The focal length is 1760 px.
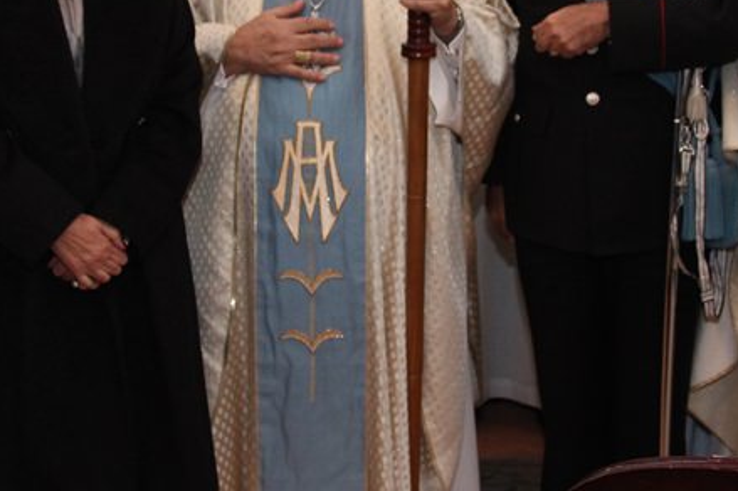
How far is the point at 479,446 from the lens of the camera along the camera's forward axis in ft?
16.9

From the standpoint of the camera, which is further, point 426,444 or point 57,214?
point 426,444

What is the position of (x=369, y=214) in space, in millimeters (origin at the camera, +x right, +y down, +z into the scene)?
(0, -69, 3897)

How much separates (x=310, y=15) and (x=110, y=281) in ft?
2.60

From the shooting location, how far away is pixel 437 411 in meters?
4.02

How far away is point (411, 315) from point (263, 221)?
1.29 ft

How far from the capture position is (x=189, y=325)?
3649 millimetres

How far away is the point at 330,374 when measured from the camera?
3.93 m

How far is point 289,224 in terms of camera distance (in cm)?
390

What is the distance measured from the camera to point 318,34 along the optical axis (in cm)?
380

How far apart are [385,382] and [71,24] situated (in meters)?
1.05

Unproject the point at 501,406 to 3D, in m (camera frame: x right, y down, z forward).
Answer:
(0.42, 0.50, 5.57)

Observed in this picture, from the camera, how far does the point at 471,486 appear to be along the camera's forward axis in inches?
164

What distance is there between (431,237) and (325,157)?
31 cm

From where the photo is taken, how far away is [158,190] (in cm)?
354

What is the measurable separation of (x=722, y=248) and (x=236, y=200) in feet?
3.57

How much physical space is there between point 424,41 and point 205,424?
0.93m

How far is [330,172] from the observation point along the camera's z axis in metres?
3.89

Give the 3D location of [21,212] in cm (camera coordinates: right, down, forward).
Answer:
(-67, -6, 340)
